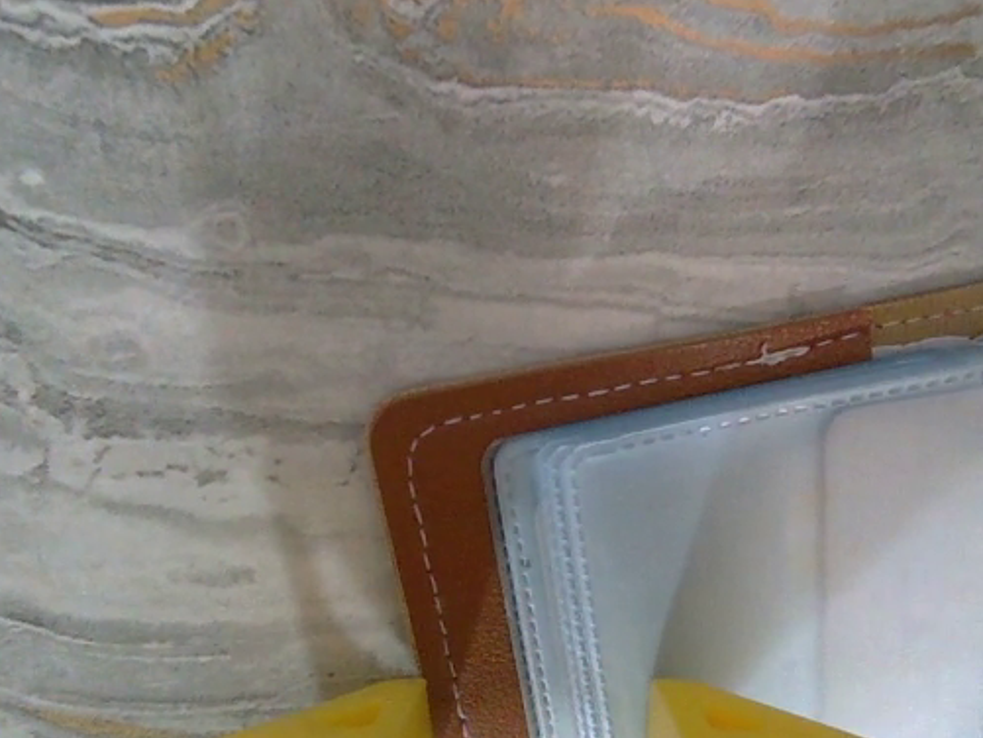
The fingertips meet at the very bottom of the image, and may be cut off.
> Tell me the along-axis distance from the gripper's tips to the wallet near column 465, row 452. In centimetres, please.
0.6 cm.
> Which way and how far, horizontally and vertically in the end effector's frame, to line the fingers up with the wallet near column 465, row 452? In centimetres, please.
Left by 0.8 cm, up by 3.4 cm.
